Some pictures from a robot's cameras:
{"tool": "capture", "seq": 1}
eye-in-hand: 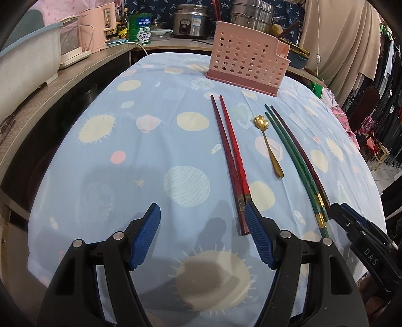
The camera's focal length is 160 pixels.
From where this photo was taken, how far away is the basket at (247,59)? around 27.2 centimeters
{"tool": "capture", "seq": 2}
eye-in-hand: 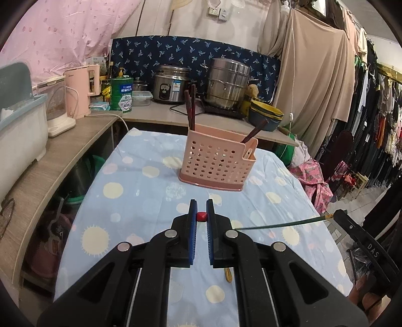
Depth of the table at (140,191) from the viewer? around 34.8 centimeters
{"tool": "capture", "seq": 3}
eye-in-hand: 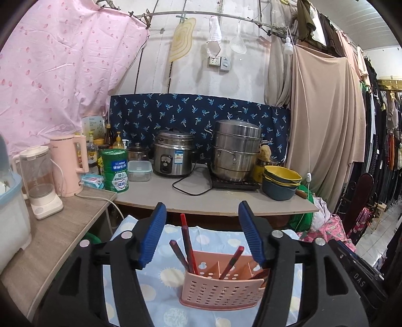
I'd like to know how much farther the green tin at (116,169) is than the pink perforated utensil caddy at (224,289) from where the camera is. around 39.8 centimeters
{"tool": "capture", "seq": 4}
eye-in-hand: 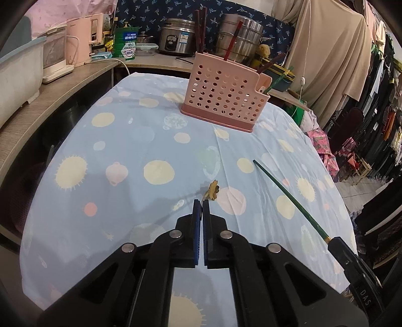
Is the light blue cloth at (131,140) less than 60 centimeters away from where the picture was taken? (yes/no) yes
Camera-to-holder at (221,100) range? around 31.4 centimeters
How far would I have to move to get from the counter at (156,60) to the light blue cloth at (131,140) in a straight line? around 64.0 centimeters
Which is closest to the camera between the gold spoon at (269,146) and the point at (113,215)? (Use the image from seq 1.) the point at (113,215)
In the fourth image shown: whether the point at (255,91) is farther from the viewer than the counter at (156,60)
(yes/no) no
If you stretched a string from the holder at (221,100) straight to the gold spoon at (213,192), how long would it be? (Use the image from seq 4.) around 20.6 centimeters
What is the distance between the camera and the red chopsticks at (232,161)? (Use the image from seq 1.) around 17.7 centimeters
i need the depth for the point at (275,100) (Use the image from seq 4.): around 80.3 centimeters
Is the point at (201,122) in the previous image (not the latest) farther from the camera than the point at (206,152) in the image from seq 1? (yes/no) yes
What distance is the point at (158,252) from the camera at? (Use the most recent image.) around 6.2 centimeters
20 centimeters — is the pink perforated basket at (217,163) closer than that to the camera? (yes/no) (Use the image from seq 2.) no
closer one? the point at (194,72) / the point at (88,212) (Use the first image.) the point at (88,212)
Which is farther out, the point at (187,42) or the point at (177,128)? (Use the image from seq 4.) the point at (187,42)
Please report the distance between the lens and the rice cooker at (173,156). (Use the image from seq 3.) around 85.0 centimeters
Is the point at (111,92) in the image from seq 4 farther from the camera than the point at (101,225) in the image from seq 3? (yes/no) no
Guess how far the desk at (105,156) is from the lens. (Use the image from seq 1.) around 16.0 centimeters
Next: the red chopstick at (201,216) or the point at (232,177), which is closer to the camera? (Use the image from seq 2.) the red chopstick at (201,216)
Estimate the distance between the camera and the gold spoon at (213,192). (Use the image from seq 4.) around 21.3 centimeters
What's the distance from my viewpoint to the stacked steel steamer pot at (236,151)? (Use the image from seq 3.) around 77.7 centimeters
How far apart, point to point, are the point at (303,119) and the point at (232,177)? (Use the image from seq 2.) around 127.5 centimeters
